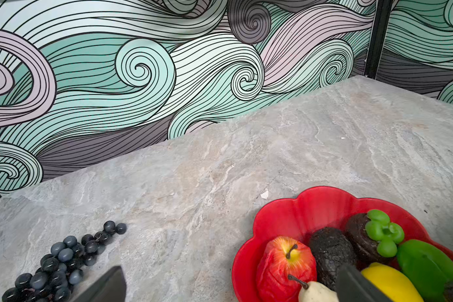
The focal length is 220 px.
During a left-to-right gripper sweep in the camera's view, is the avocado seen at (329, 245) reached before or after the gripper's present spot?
after
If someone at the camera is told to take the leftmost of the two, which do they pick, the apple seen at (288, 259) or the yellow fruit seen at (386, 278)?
the apple
